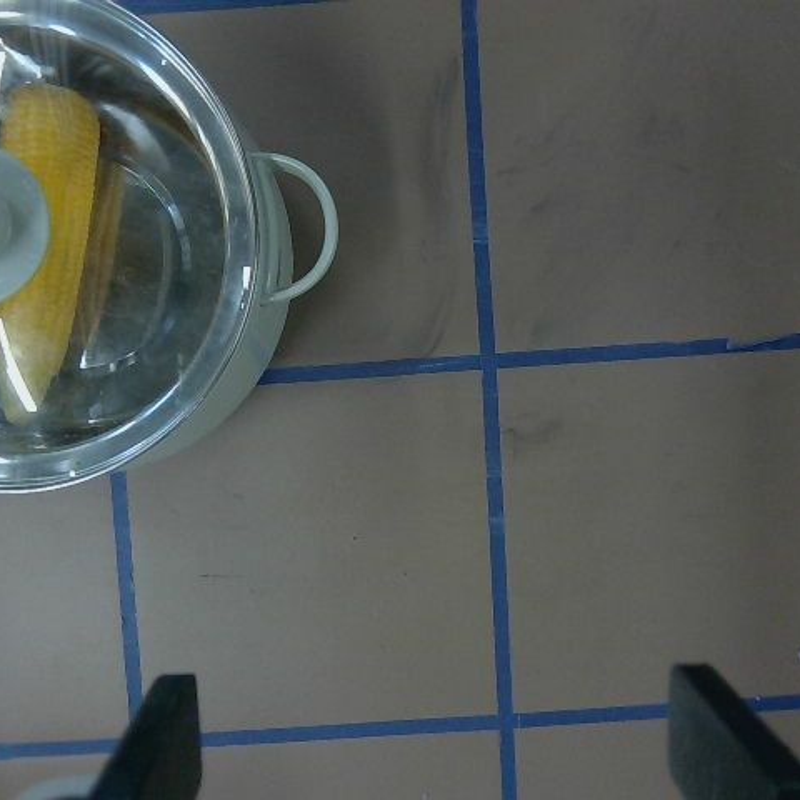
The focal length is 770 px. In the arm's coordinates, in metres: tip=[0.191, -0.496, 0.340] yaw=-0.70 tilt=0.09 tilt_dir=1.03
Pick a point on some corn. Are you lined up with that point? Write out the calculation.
Corn: pixel (50, 129)
Going straight down, the gripper lands at: (399, 486)
Gap right in the image ≈ -0.177 m
Gap up in the image ≈ 0.198 m
Image right, in the arm's axes = (cos(yaw), sin(yaw)) = (cos(-0.70), sin(-0.70)) = (0.765, -0.644)
Image up, in the arm's axes = (-sin(yaw), cos(yaw)) = (0.644, 0.765)
Move = gap right * image right + gap up * image up = -0.177 * (0.765, -0.644) + 0.198 * (0.644, 0.765) = (-0.008, 0.265) m
Target = tip + move = (0.191, -0.496) + (-0.008, 0.265) = (0.183, -0.231) m
Distance to move = sqrt((-0.008)^2 + 0.265^2) = 0.265 m
Lined up (within 0.02 m)? 0.265 >= 0.02, so no
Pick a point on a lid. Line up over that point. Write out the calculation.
Lid: pixel (2, 362)
Going straight down, the gripper lands at: (399, 486)
Gap right in the image ≈ -0.215 m
Gap up in the image ≈ 0.079 m
Image right, in the arm's axes = (cos(yaw), sin(yaw)) = (cos(-0.70), sin(-0.70)) = (0.765, -0.644)
Image up, in the arm's axes = (-sin(yaw), cos(yaw)) = (0.644, 0.765)
Move = gap right * image right + gap up * image up = -0.215 * (0.765, -0.644) + 0.079 * (0.644, 0.765) = (-0.114, 0.199) m
Target = tip + move = (0.191, -0.496) + (-0.114, 0.199) = (0.077, -0.297) m
Distance to move = sqrt((-0.114)^2 + 0.199^2) = 0.229 m
Lined up already (within 0.02 m)? 0.229 >= 0.02, so no
